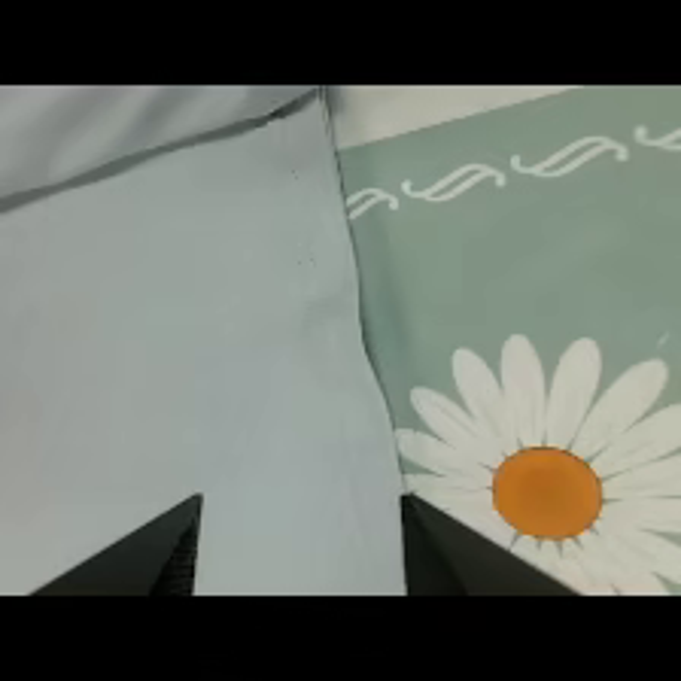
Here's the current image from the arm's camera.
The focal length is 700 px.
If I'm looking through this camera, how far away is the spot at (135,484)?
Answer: 13.5 inches
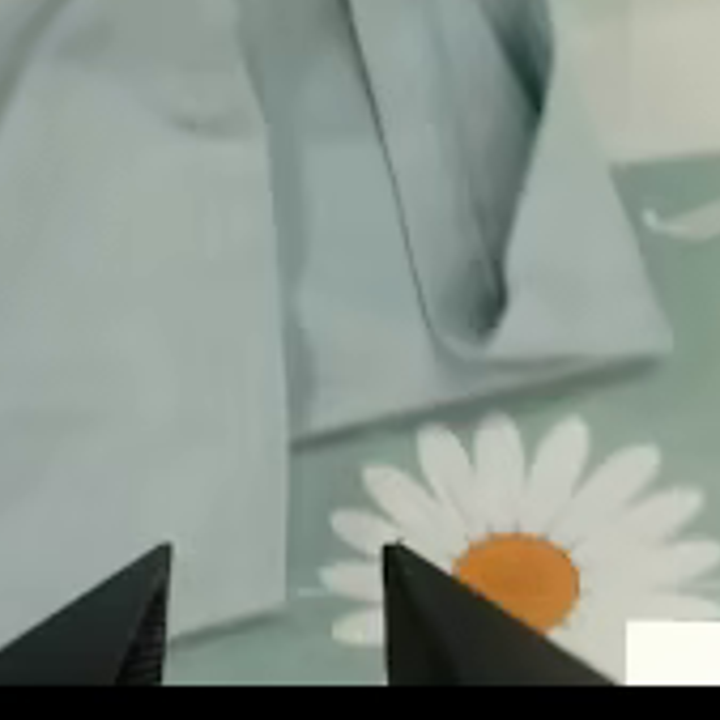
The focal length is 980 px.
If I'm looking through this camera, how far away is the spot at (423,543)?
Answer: 12.6 inches
